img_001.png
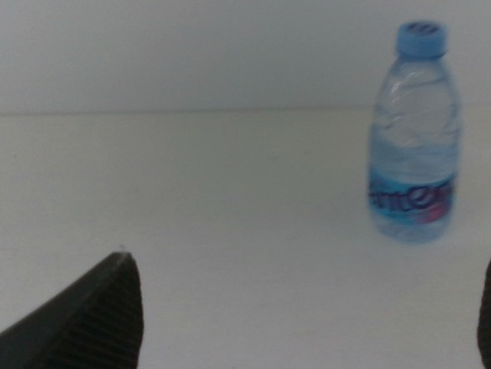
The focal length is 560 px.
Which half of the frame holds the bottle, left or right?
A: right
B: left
A

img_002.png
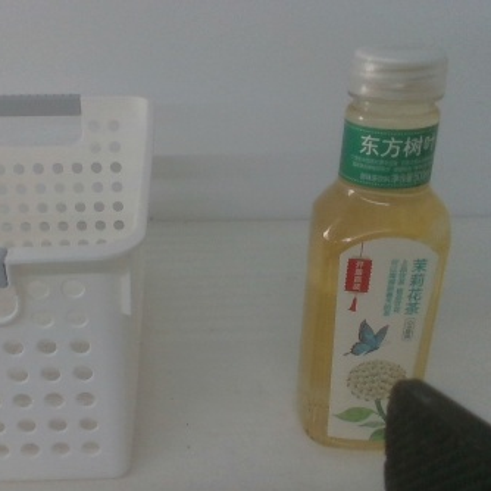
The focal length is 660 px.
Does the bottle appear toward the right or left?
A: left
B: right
B

